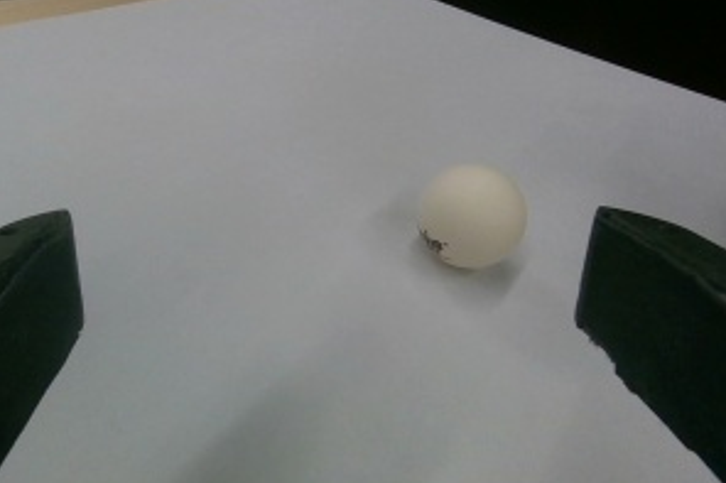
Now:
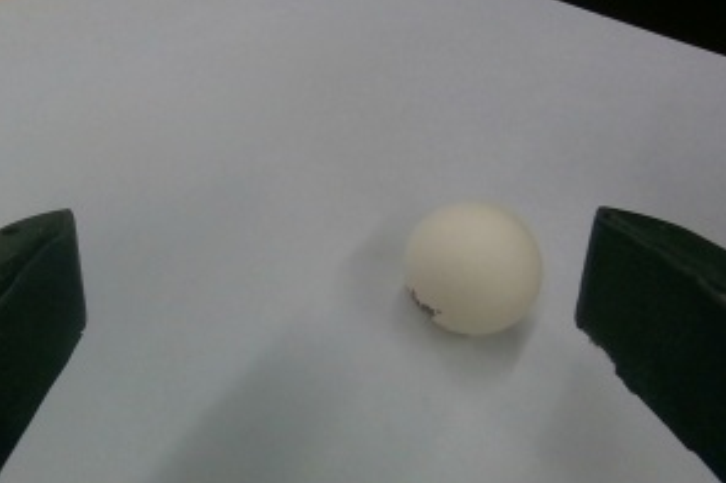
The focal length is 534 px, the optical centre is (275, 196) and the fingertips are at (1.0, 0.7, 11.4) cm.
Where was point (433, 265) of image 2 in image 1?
[441, 207]
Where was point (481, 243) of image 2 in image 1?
[480, 191]
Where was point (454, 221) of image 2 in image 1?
[459, 176]
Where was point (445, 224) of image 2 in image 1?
[451, 178]
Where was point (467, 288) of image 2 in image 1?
[468, 224]
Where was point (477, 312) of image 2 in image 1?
[478, 248]
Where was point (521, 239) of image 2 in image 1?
[512, 193]
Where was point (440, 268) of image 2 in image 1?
[447, 209]
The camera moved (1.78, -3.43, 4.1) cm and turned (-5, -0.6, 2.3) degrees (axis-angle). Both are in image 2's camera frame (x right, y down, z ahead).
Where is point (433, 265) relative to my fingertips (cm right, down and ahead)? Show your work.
Same point in image 1: (441, 207)
Lens distortion: small
With the camera's turn undone = (441, 207) rotated by (5, 0.6, -2.3) degrees = (447, 153)
Disparity in y = 153 - 265 = -112 px
Pixels from centre = 153 - 196 = -43 px
Depth = (focal length * move down - pixels from centre * move ahead) / disparity = (534 * (-3.43) - (-43) * 4.1) / (-112) = (-1831.62 - (-176.3)) / (-112) = -1655.32 / (-112) = 14.8 cm
Right of the camera = (x - centre x) * depth / focal length = (433 - 275) * 14.8 / 534 = 4.4 cm
Down from the camera = (y - centre y) * depth / focal length = (265 - 196) * 14.8 / 534 = 1.9 cm
Offset = (right, down, depth) - fingertips = (4.4, 1.9, 14.8) - (1.0, 0.7, 11.4) = (3.4, 1.2, 3.4) cm
Is that point where the fingertips would close? no
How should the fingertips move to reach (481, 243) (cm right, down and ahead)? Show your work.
Same point in image 1: (480, 191)
Lens distortion: small
With the camera's turn undone = (480, 191) rotated by (5, 0.6, -2.3) degrees = (486, 136)
Disparity in y = 136 - 243 = -107 px
Pixels from centre = 136 - 196 = -60 px
Depth = (focal length * move down - pixels from centre * move ahead) / disparity = (534 * (-3.43) - (-60) * 4.1) / (-107) = (-1831.62 - (-246)) / (-107) = -1585.62 / (-107) = 14.8 cm
Right of the camera = (x - centre x) * depth / focal length = (481 - 275) * 14.8 / 534 = 5.7 cm
Down from the camera = (y - centre y) * depth / focal length = (243 - 196) * 14.8 / 534 = 1.3 cm
Offset = (right, down, depth) - fingertips = (5.7, 1.3, 14.8) - (1.0, 0.7, 11.4) = (4.7, 0.6, 3.4) cm
Is that point where the fingertips would close? no
